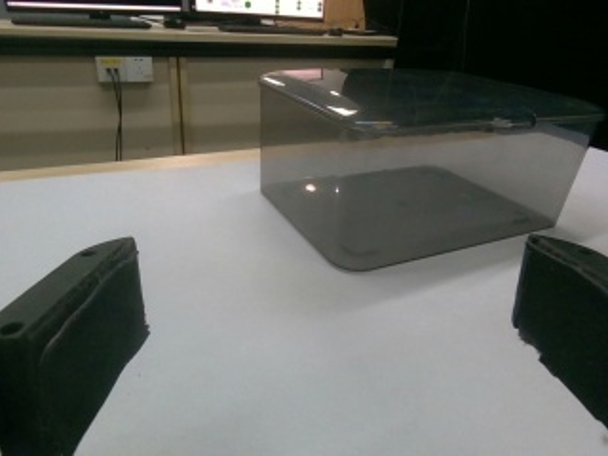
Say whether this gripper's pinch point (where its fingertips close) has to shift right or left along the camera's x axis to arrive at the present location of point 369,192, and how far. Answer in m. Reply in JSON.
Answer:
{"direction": "right", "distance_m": 0.034}

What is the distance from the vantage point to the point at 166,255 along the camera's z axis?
28.0 centimetres

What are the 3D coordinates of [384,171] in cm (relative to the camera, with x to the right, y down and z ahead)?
(4.8, -3.3, 24.7)

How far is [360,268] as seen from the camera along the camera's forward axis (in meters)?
0.276

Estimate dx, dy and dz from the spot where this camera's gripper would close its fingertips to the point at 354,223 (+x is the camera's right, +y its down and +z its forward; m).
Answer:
(0.026, -0.011, 0.147)

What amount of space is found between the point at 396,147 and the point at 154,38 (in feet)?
4.124

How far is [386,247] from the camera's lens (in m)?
0.278

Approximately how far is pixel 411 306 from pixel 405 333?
25 millimetres

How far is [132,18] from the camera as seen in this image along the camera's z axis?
1550 millimetres

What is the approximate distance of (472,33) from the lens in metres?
1.387

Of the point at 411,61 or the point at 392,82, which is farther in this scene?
the point at 411,61

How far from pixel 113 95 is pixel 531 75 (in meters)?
1.397

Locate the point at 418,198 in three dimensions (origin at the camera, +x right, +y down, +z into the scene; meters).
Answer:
(0.074, -0.019, 0.270)

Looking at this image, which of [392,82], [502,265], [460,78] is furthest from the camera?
[460,78]

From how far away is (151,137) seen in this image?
145.4 cm

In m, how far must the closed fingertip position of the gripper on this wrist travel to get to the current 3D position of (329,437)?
0.097

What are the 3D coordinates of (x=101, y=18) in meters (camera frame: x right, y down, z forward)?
(-0.759, -0.788, 1.508)

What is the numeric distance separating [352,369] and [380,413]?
2.6 centimetres

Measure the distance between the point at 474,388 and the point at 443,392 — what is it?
0.052ft

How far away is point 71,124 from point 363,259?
52.88 inches

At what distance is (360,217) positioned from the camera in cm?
25.8

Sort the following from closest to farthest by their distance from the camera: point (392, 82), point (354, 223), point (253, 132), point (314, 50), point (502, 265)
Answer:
1. point (354, 223)
2. point (502, 265)
3. point (392, 82)
4. point (314, 50)
5. point (253, 132)

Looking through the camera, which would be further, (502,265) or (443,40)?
(443,40)

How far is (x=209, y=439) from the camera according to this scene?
16.4cm

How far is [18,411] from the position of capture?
5.9 cm

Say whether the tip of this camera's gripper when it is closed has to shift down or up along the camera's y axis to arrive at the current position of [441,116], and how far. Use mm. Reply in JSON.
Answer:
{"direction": "up", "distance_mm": 75}

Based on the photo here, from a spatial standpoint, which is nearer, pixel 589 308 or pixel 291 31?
pixel 589 308
